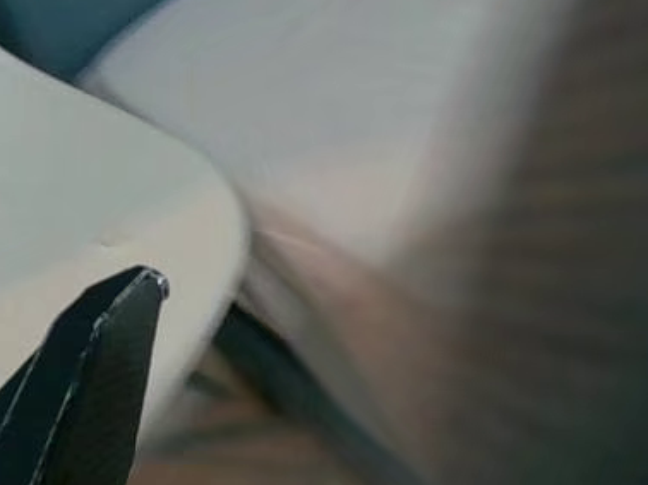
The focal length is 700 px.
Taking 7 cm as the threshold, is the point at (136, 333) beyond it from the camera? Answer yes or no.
yes
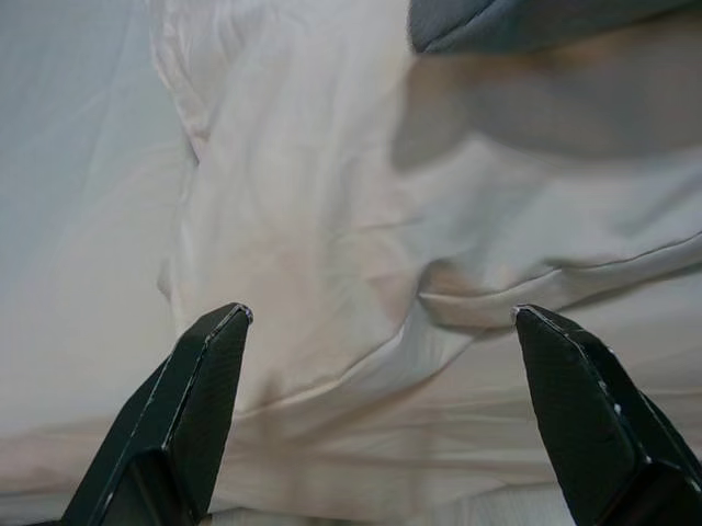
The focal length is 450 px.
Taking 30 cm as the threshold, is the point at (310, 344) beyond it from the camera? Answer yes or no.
no
